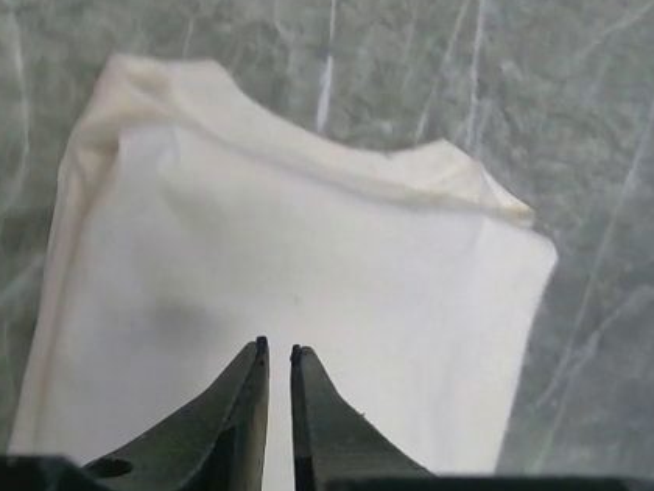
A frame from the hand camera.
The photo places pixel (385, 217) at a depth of 0.27 m.
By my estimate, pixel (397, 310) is 0.28 m from the camera.
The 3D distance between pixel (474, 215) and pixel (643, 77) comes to 0.22 m.
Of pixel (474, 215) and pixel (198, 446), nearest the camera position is pixel (198, 446).
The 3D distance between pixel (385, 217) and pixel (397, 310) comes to 0.04 m.
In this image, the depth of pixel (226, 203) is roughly 0.23 m.
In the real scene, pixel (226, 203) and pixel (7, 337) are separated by 0.09 m, point to point.
